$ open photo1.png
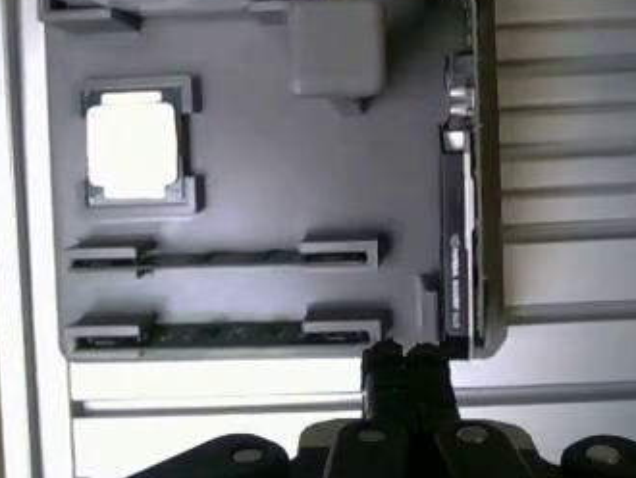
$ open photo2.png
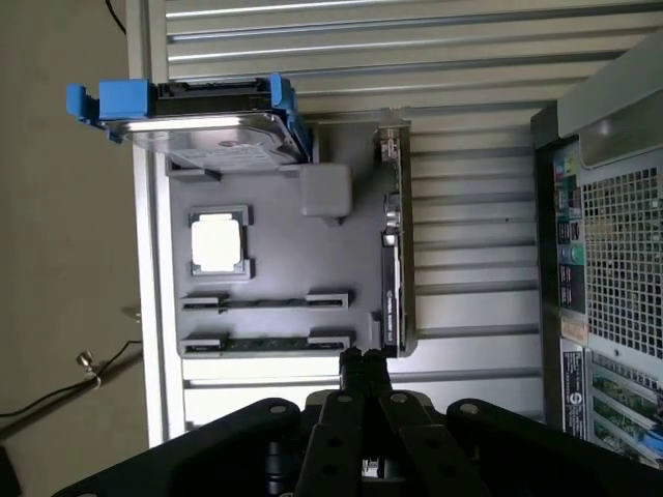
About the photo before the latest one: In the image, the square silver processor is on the left.
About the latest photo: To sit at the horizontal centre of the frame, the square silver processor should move right.
